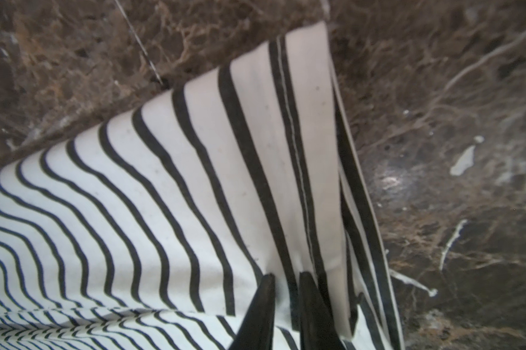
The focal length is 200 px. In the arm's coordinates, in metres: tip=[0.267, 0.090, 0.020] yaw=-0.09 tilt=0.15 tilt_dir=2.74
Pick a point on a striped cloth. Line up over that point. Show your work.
Striped cloth: at (210, 191)
Where the gripper would land: (287, 285)
Gap right in the image ≈ -0.033 m
Gap up in the image ≈ 0.043 m
Image right, in the arm's axes = (cos(yaw), sin(yaw)) = (cos(-0.09), sin(-0.09)) = (0.996, -0.090)
Image up, in the arm's axes = (-sin(yaw), cos(yaw)) = (0.090, 0.996)
Move = gap right × image right + gap up × image up = -0.033 × (0.996, -0.090) + 0.043 × (0.090, 0.996) = (-0.029, 0.046) m
New position = tip + move = (0.267, 0.090) + (-0.029, 0.046) = (0.238, 0.136) m
Distance to move = √((-0.029)² + 0.046²) = 0.054 m
Lined up to begin with (within 0.02 m)? 0.054 ≥ 0.02, so no
